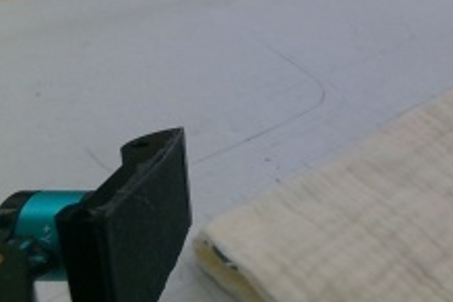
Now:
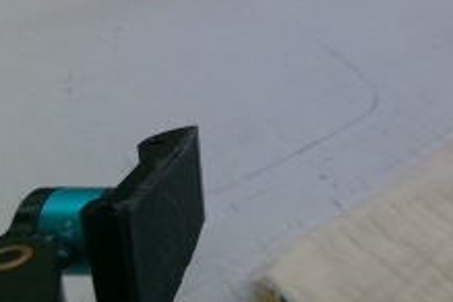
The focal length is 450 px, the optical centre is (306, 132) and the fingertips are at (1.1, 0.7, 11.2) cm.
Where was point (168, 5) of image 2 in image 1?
[135, 22]
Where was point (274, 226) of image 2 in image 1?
[219, 200]
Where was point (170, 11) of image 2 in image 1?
[136, 27]
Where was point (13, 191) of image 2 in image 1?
out of view
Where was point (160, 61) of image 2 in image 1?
[124, 68]
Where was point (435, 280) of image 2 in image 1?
[359, 234]
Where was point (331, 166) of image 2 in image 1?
[277, 151]
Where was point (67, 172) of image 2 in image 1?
[33, 162]
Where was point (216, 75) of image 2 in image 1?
[175, 79]
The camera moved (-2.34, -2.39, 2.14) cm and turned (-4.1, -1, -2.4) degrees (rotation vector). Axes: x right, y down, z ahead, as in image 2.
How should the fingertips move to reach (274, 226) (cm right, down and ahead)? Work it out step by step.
Same point in image 1: (219, 200)
Lens distortion: small
With the camera's turn undone = (219, 200) rotated by (4.1, 1, 2.4) degrees = (226, 164)
Parallax in y = 164 − 226 = -62 px
Pixels from centre = 164 − 132 = 32 px
Depth = (focal length × move down − pixels from centre × move ahead) / parallax = (450 × (-2.39) − 32 × 2.14) / (-62) = (-1075.5 − 68.48) / (-62) = -1143.98 / (-62) = 18.5 cm
Right of the camera = (x − centre x) × depth / focal length = (274 − 306) × 18.5 / 450 = -1.3 cm
Down from the camera = (y − centre y) × depth / focal length = (226 − 132) × 18.5 / 450 = 3.9 cm
Offset = (right, down, depth) − fingertips = (-1.3, 3.9, 18.5) − (1.1, 0.7, 11.2) = (-2.4, 3.2, 7.3) cm
Between the fingers? no
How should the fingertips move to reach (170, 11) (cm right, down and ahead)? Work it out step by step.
Same point in image 1: (136, 27)
Lens distortion: small
With the camera's turn undone = (136, 27) rotated by (4.1, 1, 2.4) degrees = (147, -14)
Parallax in y = -14 − 11 = -25 px
Pixels from centre = -14 − 132 = -146 px
Depth = (focal length × move down − pixels from centre × move ahead) / parallax = (450 × (-2.39) − (-146) × 2.14) / (-25) = (-1075.5 − (-312.44)) / (-25) = -763.06 / (-25) = 30.5 cm
Right of the camera = (x − centre x) × depth / focal length = (170 − 306) × 30.5 / 450 = -9.2 cm
Down from the camera = (y − centre y) × depth / focal length = (11 − 132) × 30.5 / 450 = -8.2 cm
Offset = (right, down, depth) − fingertips = (-9.2, -8.2, 30.5) − (1.1, 0.7, 11.2) = (-10.3, -8.9, 19.3) cm
Between the fingers? no
